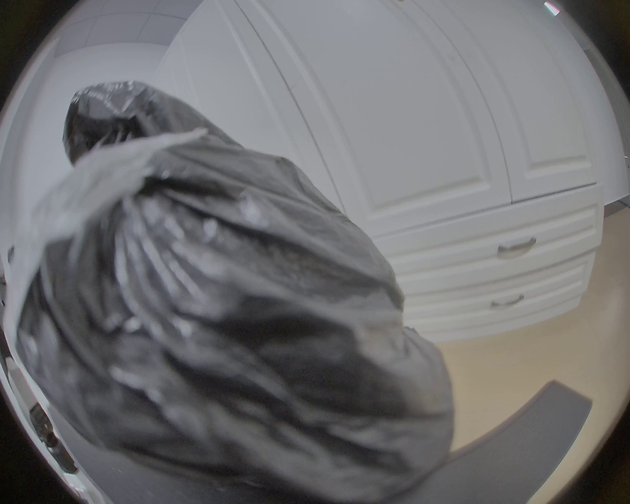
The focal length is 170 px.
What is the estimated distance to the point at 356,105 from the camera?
29.5 centimetres

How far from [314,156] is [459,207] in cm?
36.0

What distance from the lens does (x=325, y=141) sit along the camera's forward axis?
1.186 feet

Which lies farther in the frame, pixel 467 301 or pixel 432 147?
pixel 467 301

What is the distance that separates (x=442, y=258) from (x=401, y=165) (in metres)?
0.235

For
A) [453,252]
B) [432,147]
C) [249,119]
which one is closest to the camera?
[432,147]

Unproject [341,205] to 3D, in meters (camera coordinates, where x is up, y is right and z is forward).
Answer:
(0.119, 0.068, 0.419)

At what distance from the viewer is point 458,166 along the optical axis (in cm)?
26.4

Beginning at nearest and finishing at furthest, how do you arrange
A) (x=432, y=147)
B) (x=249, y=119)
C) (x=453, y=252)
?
(x=432, y=147), (x=453, y=252), (x=249, y=119)

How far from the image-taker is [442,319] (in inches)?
16.74

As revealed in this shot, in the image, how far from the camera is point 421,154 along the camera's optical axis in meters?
0.290

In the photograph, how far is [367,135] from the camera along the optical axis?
0.319 m

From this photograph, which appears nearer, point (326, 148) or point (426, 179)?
point (426, 179)

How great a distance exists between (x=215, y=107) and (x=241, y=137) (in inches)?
7.47

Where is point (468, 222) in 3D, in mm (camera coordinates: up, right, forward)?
(66, 335, 288)

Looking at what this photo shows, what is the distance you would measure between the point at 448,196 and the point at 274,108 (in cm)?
48.1

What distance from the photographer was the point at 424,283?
39.5cm

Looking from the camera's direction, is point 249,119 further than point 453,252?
Yes

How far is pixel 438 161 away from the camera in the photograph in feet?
0.920

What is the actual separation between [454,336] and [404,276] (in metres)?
0.325

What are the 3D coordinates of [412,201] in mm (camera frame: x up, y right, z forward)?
(114, 220, 342)

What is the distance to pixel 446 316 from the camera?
16.37 inches

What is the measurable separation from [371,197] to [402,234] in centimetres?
11.4
